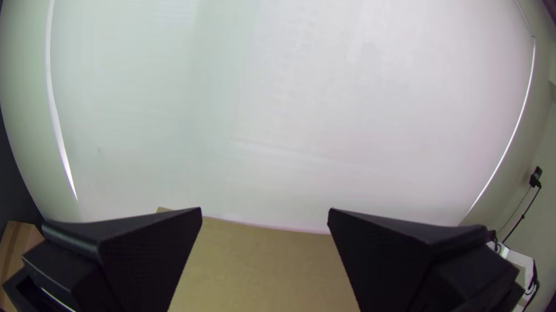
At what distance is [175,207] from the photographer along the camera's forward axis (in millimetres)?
565

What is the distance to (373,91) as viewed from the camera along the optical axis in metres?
0.442

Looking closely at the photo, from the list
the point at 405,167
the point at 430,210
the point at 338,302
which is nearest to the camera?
the point at 338,302

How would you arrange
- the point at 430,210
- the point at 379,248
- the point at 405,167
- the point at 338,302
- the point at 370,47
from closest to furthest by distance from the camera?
1. the point at 379,248
2. the point at 370,47
3. the point at 338,302
4. the point at 405,167
5. the point at 430,210

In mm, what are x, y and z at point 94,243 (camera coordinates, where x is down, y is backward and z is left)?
(21, -34, 43)

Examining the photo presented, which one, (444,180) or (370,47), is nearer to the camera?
(370,47)

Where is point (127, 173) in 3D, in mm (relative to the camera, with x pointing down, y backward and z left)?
(50, -492, 420)

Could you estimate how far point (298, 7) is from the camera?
0.339 meters

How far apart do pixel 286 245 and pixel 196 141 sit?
14.86 inches

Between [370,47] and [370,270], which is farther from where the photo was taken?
[370,47]

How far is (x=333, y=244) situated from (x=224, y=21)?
0.665 metres

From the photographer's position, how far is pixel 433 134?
20.44 inches

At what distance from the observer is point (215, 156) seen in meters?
0.490

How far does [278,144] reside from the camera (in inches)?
19.30

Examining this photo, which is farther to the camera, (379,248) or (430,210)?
(430,210)

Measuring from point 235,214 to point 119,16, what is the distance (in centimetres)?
60.5

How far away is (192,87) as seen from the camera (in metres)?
0.400

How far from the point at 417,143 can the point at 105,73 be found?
0.836m

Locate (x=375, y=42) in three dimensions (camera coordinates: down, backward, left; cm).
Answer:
(-24.6, -38.1, -21.5)

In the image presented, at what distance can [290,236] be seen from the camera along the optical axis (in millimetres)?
608

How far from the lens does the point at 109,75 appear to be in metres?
0.350

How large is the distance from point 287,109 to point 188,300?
479 mm

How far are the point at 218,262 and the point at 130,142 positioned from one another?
37.9 centimetres
